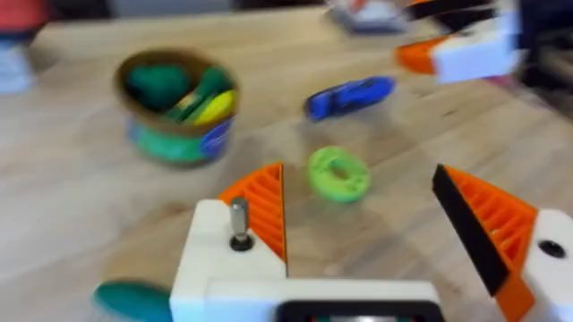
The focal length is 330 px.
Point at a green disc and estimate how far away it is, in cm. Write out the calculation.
Location: (338, 174)
Edges: (310, 159), (366, 191)
Apparent span = √((366 − 310)² + (191 − 159)²) = 64 px
True span ≈ 9.0 cm
Depth = focal length × true span ÷ apparent span = 330 × 9.0 ÷ 64 = 46.4 cm
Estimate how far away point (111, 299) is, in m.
0.29
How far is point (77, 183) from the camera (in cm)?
37.3
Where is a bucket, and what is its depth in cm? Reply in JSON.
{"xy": [182, 144], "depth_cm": 36.9}
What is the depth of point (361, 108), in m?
0.60
